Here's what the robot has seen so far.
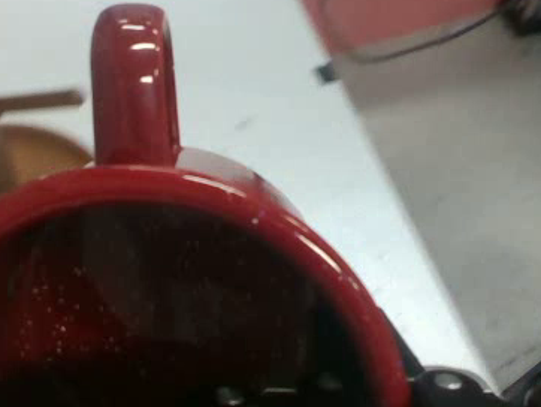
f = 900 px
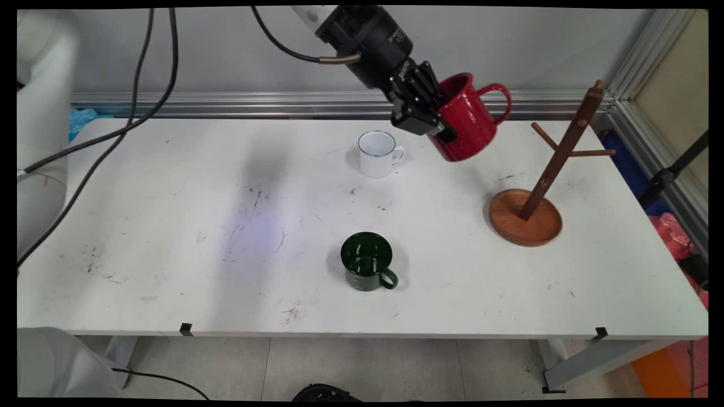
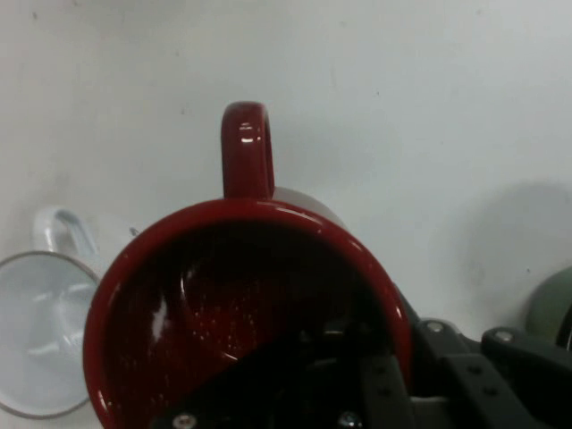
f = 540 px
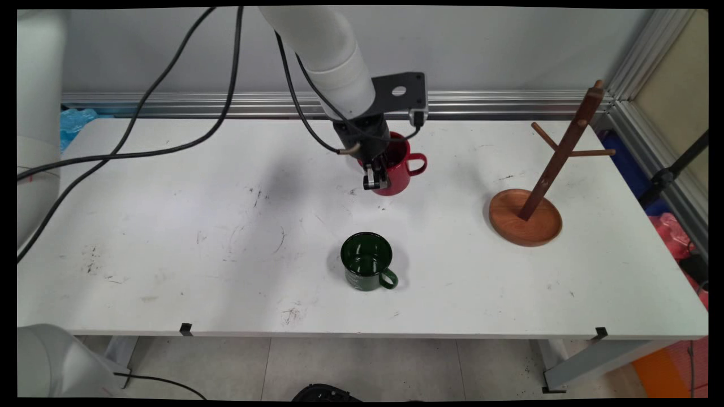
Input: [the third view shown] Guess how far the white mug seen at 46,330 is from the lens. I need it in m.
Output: 0.348 meters
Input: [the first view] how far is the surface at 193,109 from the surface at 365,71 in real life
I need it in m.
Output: 0.870 meters
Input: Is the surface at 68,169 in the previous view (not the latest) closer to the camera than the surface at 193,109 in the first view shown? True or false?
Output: true
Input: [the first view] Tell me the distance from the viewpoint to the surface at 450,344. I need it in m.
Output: 0.549 meters
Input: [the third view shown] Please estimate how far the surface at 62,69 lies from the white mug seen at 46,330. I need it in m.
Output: 0.176 meters
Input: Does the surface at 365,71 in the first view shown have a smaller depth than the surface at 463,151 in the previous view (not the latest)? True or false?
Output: false
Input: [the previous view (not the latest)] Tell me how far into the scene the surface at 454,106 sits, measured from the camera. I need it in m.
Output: 0.331 meters
